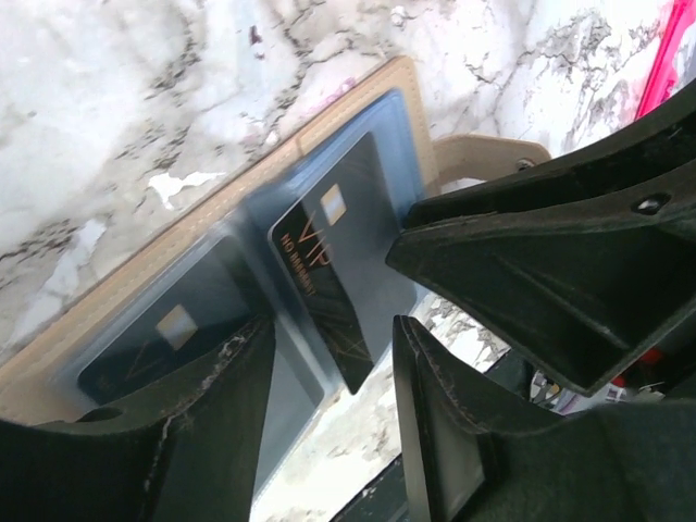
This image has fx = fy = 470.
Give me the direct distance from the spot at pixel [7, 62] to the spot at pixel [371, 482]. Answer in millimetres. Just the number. 232
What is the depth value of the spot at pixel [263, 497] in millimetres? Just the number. 183
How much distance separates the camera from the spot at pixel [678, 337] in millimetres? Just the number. 137
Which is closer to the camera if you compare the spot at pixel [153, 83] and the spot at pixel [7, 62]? spot at pixel [7, 62]
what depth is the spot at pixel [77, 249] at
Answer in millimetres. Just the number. 108
